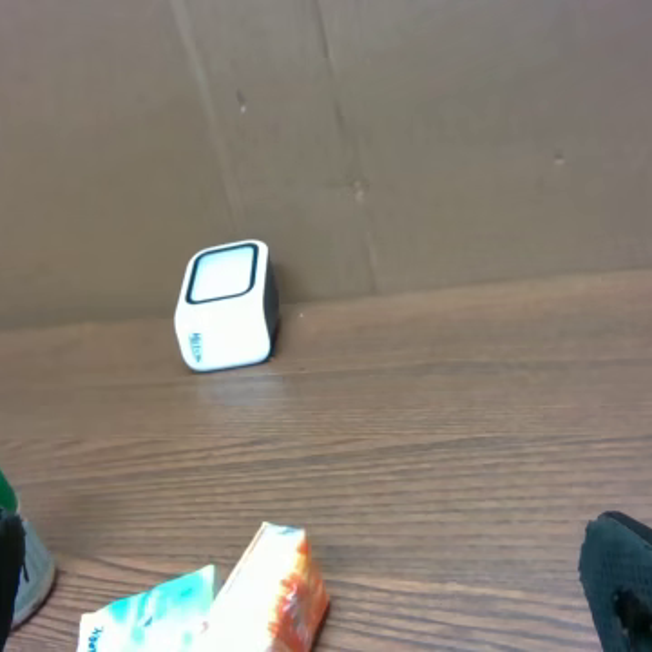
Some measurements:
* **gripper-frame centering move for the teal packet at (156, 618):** Left by 7.3 cm, down by 17.5 cm
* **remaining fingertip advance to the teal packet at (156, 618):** 12.5 cm
